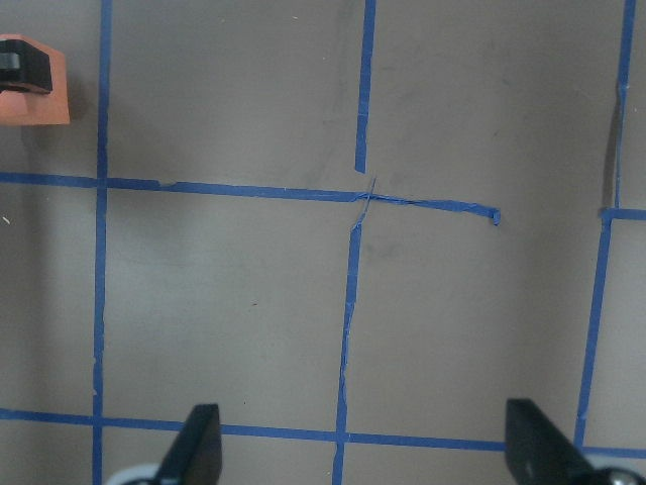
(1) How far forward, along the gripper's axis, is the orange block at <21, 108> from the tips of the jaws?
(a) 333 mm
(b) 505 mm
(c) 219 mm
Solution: c
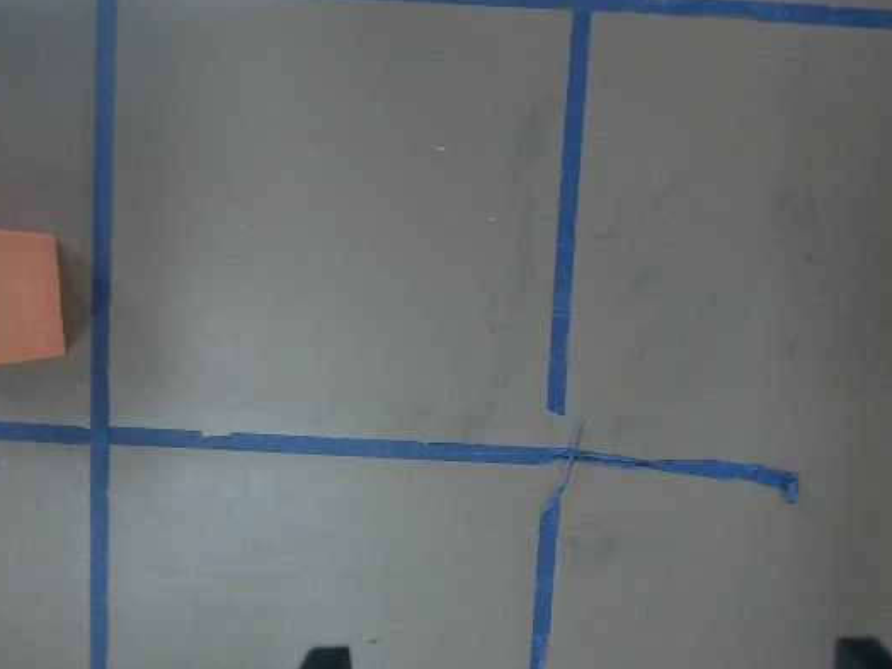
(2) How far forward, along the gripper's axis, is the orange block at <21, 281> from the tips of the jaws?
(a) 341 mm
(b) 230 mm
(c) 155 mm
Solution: b
